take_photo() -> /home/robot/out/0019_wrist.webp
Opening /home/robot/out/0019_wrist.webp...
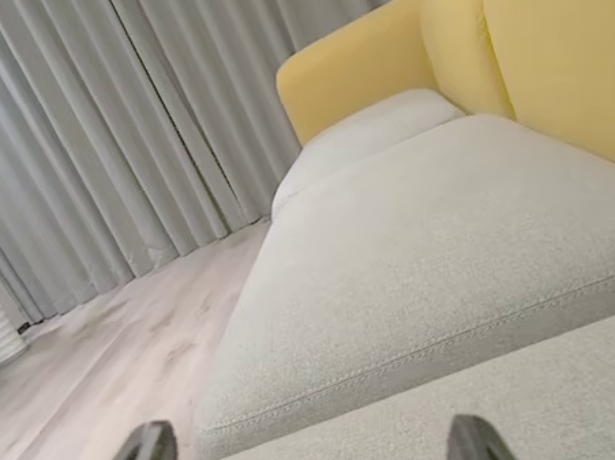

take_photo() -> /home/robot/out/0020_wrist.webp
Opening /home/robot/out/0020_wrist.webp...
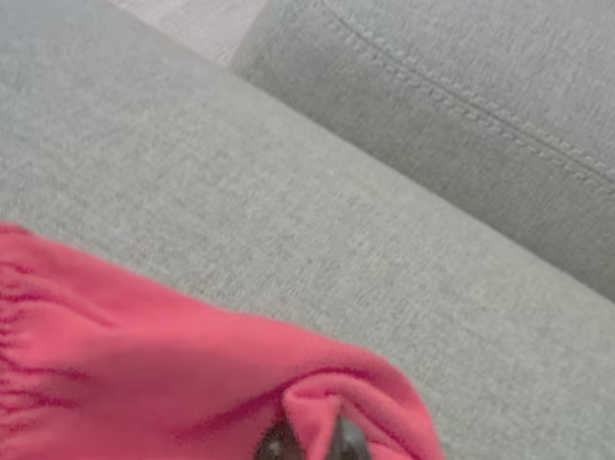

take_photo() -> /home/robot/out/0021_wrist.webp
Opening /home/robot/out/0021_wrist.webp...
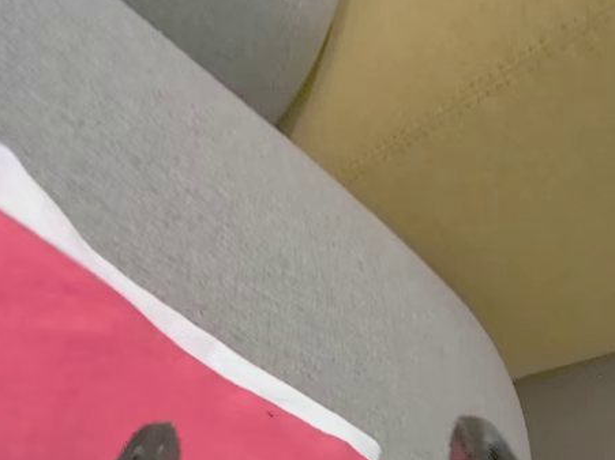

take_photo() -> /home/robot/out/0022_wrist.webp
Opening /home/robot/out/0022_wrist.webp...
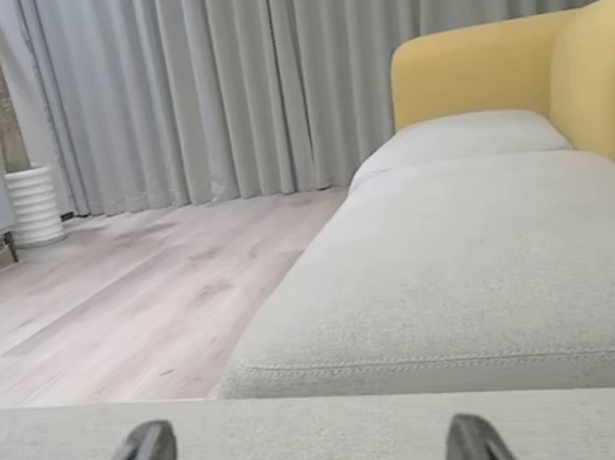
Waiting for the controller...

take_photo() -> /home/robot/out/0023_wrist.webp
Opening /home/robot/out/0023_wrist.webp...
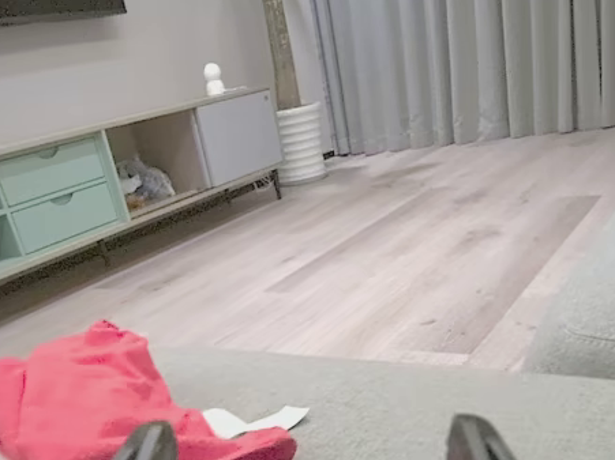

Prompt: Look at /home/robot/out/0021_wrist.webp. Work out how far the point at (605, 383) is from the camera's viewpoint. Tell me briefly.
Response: Maybe 0.544m.

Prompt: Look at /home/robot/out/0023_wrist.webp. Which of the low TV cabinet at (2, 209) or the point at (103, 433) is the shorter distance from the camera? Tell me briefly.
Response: The nearer one is the point at (103, 433).

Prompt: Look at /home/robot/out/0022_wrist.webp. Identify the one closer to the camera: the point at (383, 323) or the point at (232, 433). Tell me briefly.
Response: Closer: the point at (232, 433)

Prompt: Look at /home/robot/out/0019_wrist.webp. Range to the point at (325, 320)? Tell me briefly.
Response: Close to 0.706m.

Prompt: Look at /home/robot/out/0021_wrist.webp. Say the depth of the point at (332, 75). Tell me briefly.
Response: It's about 0.471m away.

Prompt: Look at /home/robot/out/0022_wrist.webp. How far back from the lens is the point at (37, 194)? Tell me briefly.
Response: 3.415m.

